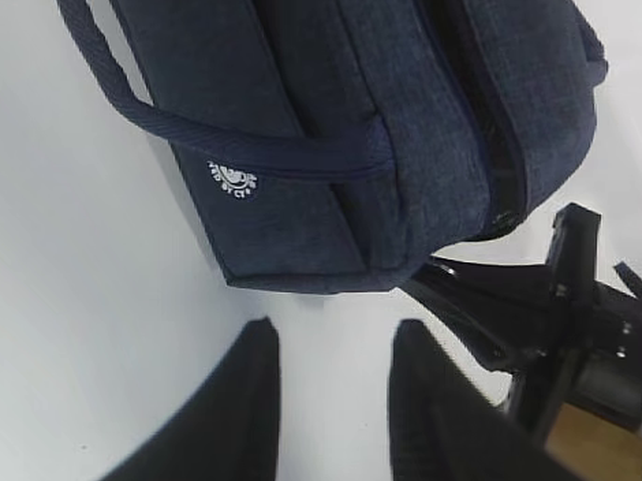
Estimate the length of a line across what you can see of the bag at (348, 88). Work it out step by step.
Actual span ≈ 20.9 cm
Edge pixels: (103, 88), (592, 88)
Span in pixels = 592 - 103 = 489 px
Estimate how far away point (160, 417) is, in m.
0.37
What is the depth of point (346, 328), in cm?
42.7
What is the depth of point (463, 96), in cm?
26.1
